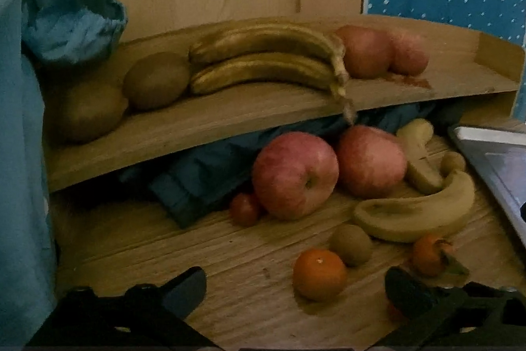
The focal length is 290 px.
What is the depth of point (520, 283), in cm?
17.6
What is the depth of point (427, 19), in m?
0.384
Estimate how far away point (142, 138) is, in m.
0.206
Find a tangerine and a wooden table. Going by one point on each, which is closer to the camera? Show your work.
Tangerine: at (319, 274), depth: about 16.8 cm
Wooden table: at (143, 243), depth: about 21.0 cm
Depths: 16.8 < 21.0
Closer to the camera: tangerine
